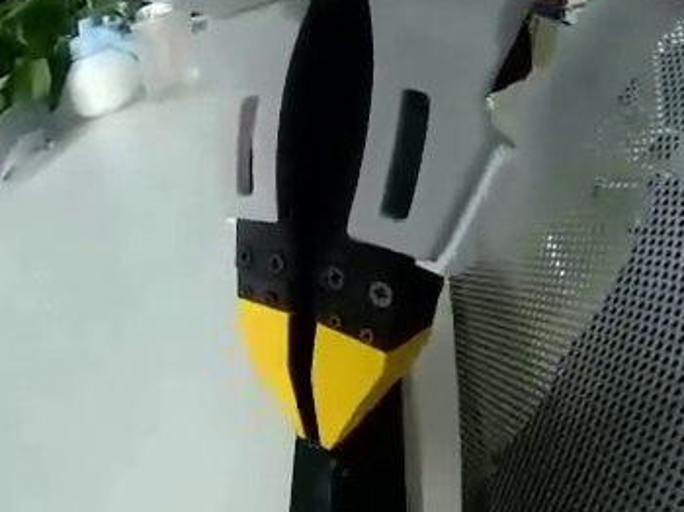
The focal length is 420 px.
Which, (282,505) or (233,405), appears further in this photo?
(233,405)

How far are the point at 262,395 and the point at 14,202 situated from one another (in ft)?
1.27

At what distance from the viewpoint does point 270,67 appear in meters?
0.10

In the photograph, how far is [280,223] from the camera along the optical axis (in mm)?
117

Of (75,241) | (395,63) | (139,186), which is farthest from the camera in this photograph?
(139,186)

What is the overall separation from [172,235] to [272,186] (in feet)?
0.56

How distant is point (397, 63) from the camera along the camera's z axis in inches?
3.14

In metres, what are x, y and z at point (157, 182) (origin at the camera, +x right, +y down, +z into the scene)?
(-0.154, -0.068, 0.322)

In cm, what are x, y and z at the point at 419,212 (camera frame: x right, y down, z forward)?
(1.7, -1.0, 9.0)

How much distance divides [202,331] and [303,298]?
0.315 ft

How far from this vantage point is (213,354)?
18.3cm

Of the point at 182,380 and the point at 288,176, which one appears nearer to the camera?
the point at 288,176

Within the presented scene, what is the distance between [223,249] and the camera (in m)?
0.24

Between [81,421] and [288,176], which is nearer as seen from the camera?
[288,176]

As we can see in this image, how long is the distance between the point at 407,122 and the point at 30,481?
0.21 meters

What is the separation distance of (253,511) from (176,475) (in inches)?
1.40

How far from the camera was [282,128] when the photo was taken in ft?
0.36

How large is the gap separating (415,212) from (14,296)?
11.15 inches

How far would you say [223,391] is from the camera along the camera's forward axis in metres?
0.17

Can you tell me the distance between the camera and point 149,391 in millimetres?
167

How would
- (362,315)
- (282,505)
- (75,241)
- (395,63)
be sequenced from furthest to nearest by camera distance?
(75,241) → (282,505) → (362,315) → (395,63)

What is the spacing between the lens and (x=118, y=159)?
0.37 m

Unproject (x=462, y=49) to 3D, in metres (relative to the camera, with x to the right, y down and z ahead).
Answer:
(0.022, -0.041, 0.070)
